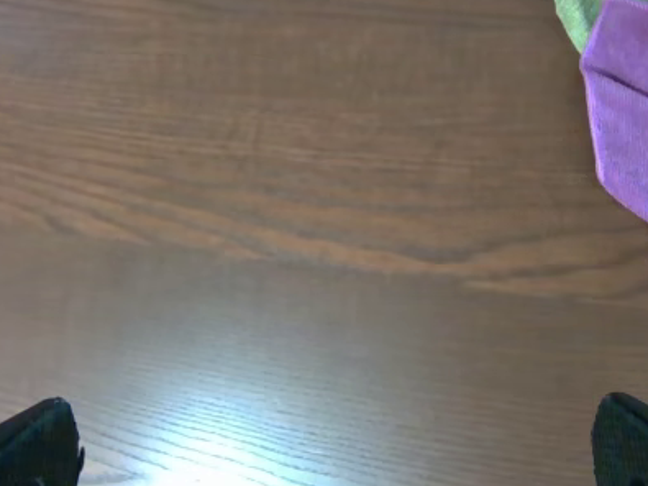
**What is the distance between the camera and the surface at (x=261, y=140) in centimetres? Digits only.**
41.8

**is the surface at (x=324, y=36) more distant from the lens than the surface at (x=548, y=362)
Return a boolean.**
True

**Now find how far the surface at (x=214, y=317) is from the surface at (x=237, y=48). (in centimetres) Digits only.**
21.7

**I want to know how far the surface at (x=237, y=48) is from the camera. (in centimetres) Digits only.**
43.2

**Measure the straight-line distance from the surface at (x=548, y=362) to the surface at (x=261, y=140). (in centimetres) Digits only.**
26.4

